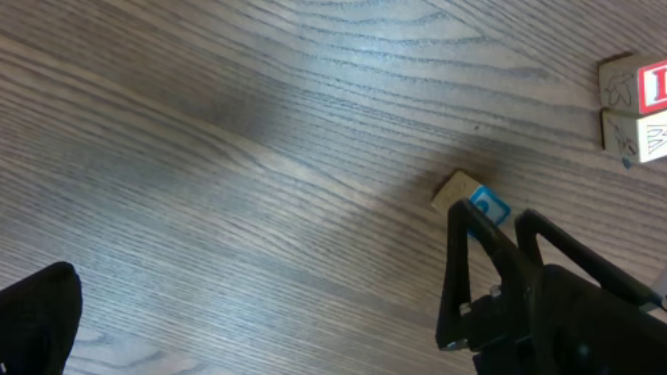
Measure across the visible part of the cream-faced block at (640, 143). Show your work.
True size ≈ 3.0 cm
Edges: (640, 116), (641, 162)
Apparent size = √((641 − 640)² + (162 − 116)²) = 46 px
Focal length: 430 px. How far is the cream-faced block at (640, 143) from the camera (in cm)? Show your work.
Distance from the camera = focal length × true size ÷ apparent size = 430 × 3.0 ÷ 46 = 28.0 cm
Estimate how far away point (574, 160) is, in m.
0.31
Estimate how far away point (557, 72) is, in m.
0.29
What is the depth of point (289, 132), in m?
0.27
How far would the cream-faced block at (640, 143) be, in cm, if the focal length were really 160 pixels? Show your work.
Distance from the camera = focal length × true size ÷ apparent size = 160 × 3.0 ÷ 46 = 10.4 cm
